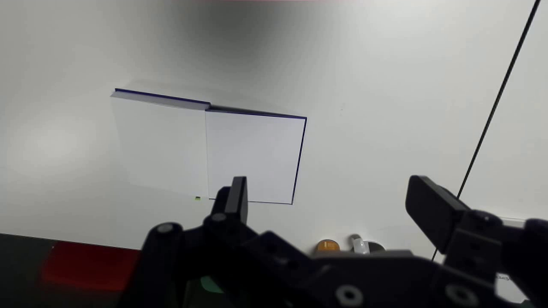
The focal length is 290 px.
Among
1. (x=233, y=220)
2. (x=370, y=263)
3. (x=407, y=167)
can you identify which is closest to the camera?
(x=370, y=263)

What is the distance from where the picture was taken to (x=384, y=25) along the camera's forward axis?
0.479m

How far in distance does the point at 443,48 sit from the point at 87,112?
723 millimetres

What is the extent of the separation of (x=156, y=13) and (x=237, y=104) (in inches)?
8.52

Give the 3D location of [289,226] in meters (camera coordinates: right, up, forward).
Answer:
(0.050, -0.186, 0.752)

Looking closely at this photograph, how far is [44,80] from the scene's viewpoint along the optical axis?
636mm

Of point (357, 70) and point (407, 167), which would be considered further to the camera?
point (407, 167)

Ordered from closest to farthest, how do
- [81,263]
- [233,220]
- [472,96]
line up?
[233,220] → [472,96] → [81,263]

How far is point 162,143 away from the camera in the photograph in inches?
24.97

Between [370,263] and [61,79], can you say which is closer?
[370,263]

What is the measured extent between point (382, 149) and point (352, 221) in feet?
0.690

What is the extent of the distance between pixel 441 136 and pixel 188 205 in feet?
1.980

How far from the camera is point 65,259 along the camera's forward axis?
1071 mm

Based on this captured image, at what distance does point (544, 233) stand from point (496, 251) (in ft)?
0.107

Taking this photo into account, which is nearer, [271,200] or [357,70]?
[357,70]

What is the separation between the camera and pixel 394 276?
82mm

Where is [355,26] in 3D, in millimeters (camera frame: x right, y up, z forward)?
(142, 211, 485)

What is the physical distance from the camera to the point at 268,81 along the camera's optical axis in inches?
22.03

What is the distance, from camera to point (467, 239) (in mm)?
95

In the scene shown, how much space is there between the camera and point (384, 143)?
23.22 inches

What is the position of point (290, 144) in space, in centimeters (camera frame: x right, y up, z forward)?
(4.3, 1.9, 61.8)

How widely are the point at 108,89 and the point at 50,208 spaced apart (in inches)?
19.24

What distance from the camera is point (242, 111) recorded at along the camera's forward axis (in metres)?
0.601
